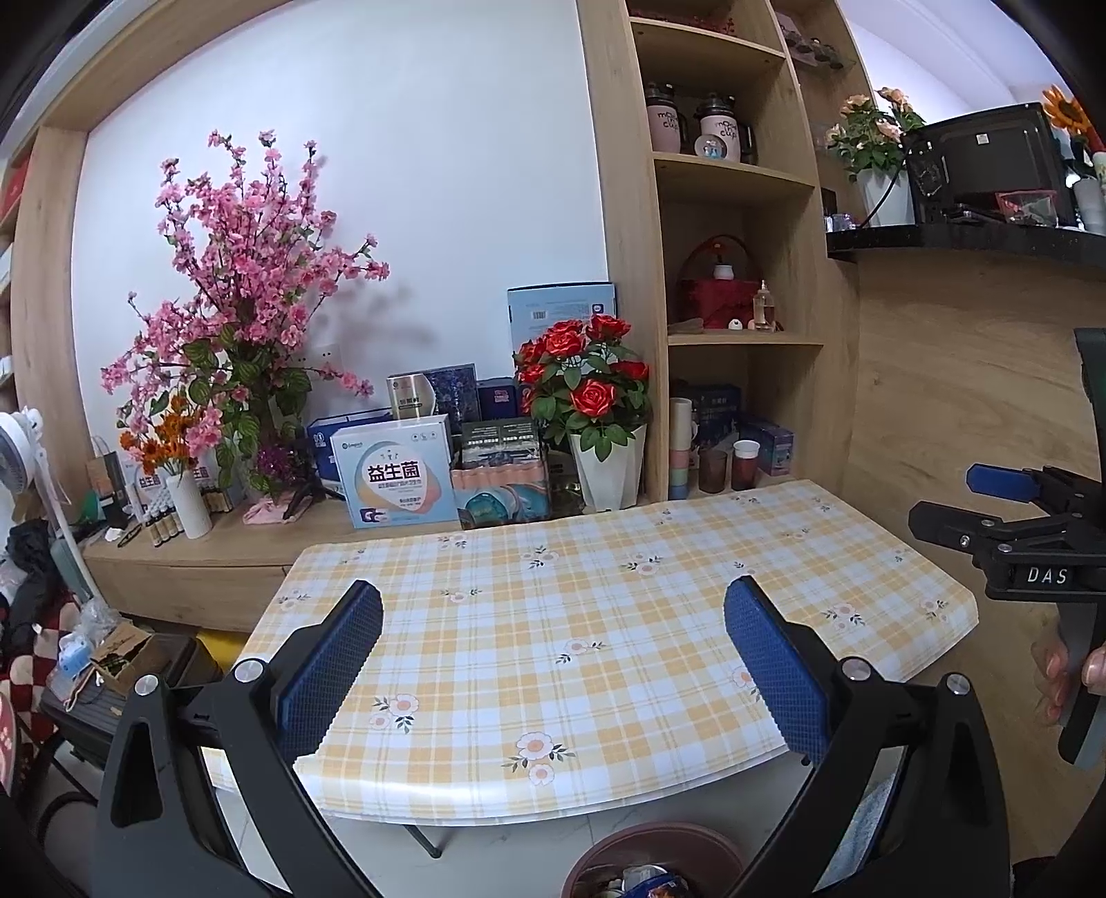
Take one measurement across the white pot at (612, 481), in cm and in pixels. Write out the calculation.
True size ~ 13.8 cm
Edge pixels: (578, 474), (641, 465)
Size in the image = sqrt((641 - 578)**2 + (474 - 465)**2) = 64 px
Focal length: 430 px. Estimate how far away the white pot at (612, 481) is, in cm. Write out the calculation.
Depth = focal length * true size / size in the image = 430 * 13.8 / 64 = 92.7 cm
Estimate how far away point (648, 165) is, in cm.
65.6
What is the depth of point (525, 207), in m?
0.993
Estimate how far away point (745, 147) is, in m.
0.827
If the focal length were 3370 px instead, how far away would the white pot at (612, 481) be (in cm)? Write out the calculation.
Depth = focal length * true size / size in the image = 3370 * 13.8 / 64 = 726.7 cm
